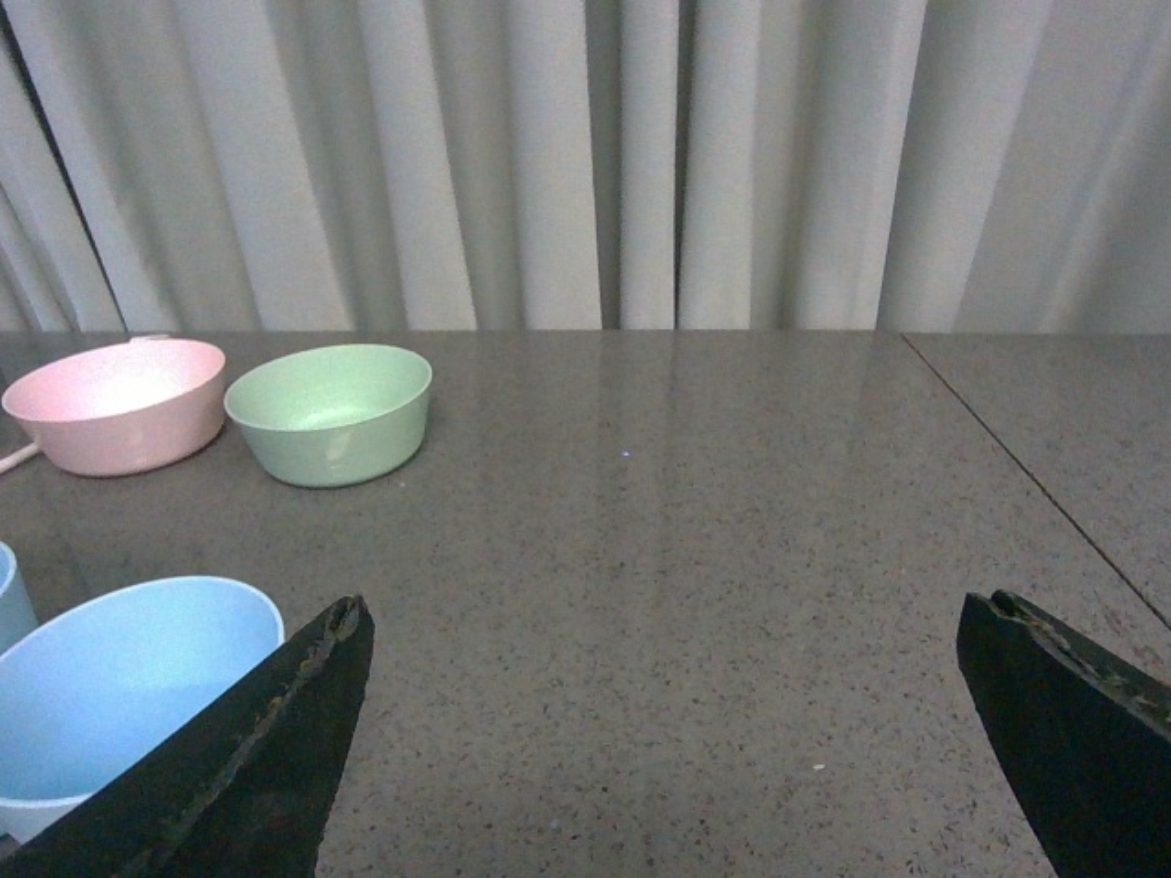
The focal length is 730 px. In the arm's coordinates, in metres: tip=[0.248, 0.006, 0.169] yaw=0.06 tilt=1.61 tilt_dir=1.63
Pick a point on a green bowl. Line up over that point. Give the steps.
Green bowl: pixel (335, 430)
Where the gripper would land: below the image
Gap right in the image: about -0.145 m
Gap up in the image: about 0.263 m
Image right, in the arm's axes = (cos(yaw), sin(yaw)) = (cos(0.06), sin(0.06)) = (0.998, 0.060)
Image up, in the arm's axes = (-sin(yaw), cos(yaw)) = (-0.060, 0.998)
Move = gap right * image right + gap up * image up = -0.145 * (0.998, 0.060) + 0.263 * (-0.060, 0.998) = (-0.160, 0.254) m
Goal = tip + move = (0.248, 0.006) + (-0.160, 0.254) = (0.088, 0.260) m
Length of the move = sqrt((-0.160)^2 + 0.254^2) = 0.300 m
Lined up to begin with (within 0.02 m)? 0.300 >= 0.02, so no
